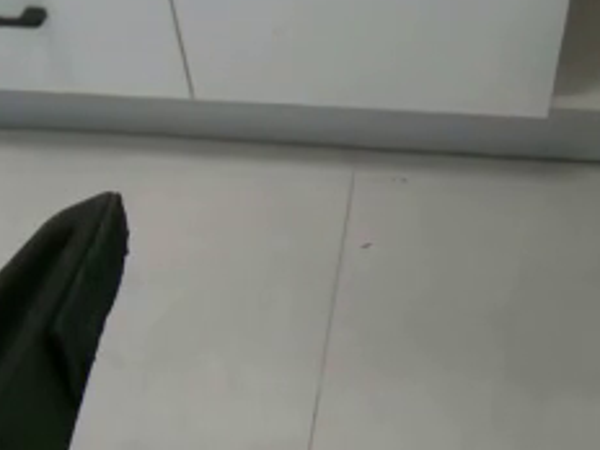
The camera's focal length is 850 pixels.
The camera is separated from pixel (153,208) by 94.1 centimeters.
Comparing how far pixel (559,342) and pixel (528,203) are from the camera, the nearer is pixel (559,342).
The camera is separated from pixel (515,156) by 94.8 centimeters.
Pixel (192,355) appears at a camera distance of 80.8 centimeters.
